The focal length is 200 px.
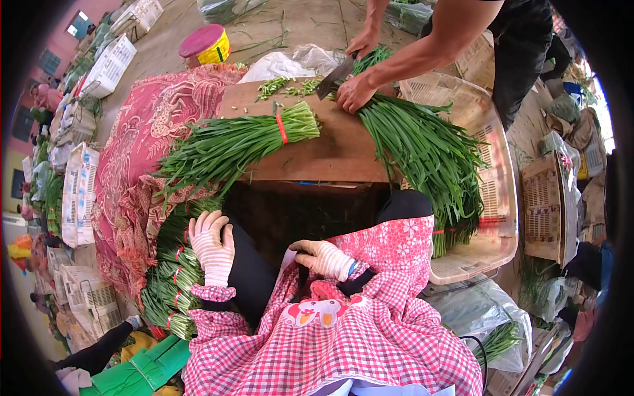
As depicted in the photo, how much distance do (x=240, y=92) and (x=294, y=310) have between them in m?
0.686

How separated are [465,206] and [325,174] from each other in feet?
2.080

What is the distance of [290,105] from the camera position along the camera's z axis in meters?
0.595

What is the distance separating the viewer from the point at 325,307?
319 mm

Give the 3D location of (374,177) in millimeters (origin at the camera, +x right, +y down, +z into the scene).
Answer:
(180, -65, 558)

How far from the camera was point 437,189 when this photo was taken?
0.441 meters

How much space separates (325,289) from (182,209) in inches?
24.54

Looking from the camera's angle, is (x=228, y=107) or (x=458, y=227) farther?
(x=458, y=227)

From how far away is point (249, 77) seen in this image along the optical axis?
29.78 inches

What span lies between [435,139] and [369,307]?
41.1cm

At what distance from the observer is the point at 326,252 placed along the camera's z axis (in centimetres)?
41.7

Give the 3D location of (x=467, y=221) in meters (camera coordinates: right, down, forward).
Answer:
(0.700, 0.094, 0.704)

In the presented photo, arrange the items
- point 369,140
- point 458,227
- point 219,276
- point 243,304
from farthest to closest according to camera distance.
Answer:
point 458,227, point 369,140, point 243,304, point 219,276

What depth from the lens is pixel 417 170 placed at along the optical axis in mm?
438

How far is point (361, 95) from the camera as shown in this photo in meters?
0.473

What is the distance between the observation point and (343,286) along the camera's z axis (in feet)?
1.324

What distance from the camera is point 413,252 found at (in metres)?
0.383

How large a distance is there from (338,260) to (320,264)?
1.54 inches

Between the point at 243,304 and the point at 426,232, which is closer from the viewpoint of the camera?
the point at 426,232

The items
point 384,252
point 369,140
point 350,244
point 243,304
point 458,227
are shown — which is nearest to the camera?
point 384,252

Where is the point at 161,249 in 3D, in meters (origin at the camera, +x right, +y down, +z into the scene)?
(-0.630, 0.209, 0.658)

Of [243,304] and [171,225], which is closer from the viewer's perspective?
[243,304]

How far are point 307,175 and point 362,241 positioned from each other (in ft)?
0.812
